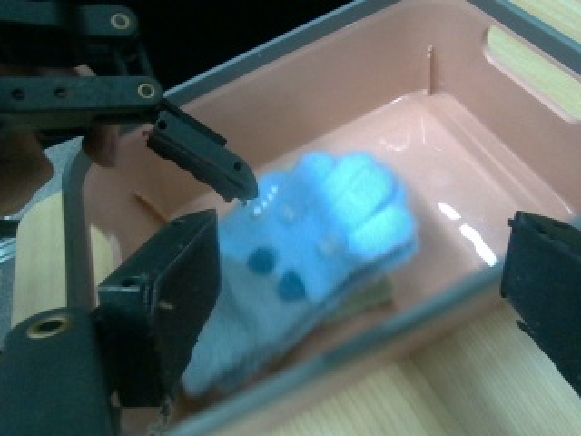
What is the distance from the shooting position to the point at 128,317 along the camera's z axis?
6.6 centimetres

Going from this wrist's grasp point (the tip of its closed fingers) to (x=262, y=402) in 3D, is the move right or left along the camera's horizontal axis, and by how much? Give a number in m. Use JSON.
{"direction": "left", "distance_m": 0.028}

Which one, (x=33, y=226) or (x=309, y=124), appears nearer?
(x=309, y=124)

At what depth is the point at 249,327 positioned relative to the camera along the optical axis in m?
0.177

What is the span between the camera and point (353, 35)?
256 mm

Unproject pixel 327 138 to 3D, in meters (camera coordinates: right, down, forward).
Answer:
(0.029, -0.061, 0.305)

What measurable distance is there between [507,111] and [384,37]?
0.096 m

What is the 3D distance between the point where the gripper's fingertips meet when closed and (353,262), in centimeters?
6.7

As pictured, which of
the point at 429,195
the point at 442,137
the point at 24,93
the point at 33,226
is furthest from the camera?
the point at 33,226

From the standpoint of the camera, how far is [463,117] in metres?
0.279

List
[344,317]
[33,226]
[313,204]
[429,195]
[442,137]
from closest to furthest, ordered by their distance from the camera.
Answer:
[313,204], [344,317], [429,195], [442,137], [33,226]

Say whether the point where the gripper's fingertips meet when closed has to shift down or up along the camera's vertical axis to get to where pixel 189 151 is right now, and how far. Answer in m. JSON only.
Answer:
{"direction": "up", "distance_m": 0.028}

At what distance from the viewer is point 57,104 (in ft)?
0.390

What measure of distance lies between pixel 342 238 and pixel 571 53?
14.4cm

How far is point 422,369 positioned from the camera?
0.671ft

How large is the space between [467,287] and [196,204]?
0.220 meters

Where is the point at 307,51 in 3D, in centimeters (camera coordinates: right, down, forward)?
(1.2, -10.8, 25.4)

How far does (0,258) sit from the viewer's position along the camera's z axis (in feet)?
3.923

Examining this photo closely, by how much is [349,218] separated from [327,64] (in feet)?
0.436

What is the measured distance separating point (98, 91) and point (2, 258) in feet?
4.344

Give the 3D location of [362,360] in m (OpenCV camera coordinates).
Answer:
(0.026, 0.052, 0.141)

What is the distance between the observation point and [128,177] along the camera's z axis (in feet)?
0.884

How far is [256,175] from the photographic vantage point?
305mm

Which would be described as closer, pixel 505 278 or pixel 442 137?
pixel 505 278

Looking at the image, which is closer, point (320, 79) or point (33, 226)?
point (320, 79)

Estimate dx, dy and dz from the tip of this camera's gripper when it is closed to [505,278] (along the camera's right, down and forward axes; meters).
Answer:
(0.033, 0.008, -0.021)

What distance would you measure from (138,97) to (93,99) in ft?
0.041
